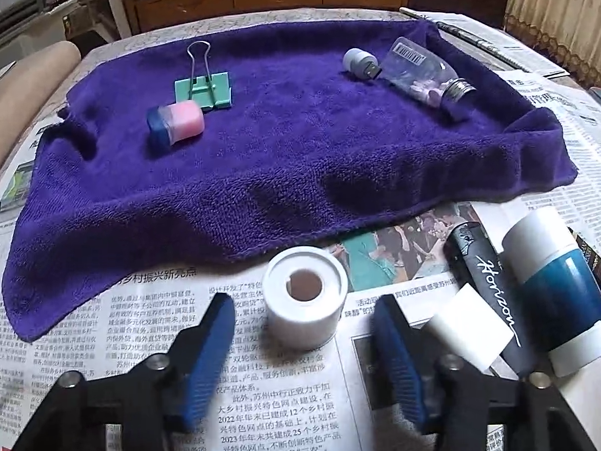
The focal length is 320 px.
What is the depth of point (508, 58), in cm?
32.6
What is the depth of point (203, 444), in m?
0.090
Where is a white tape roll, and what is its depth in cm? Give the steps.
Position in the image: (304, 280)
Endpoints: (262, 287), (342, 307)
Apparent span = sqrt((342 - 262)^2 + (307 - 287)^2) = 82 px
Real span ≈ 2.6 cm
Depth = focal length * real span / apparent span = 320 * 2.6 / 82 = 10.1 cm
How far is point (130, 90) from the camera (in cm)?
22.7
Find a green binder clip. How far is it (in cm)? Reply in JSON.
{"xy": [211, 90], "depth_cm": 20.7}
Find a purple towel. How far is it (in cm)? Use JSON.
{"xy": [219, 196], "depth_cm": 11.8}
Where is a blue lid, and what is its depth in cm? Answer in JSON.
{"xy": [159, 136], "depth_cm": 17.2}
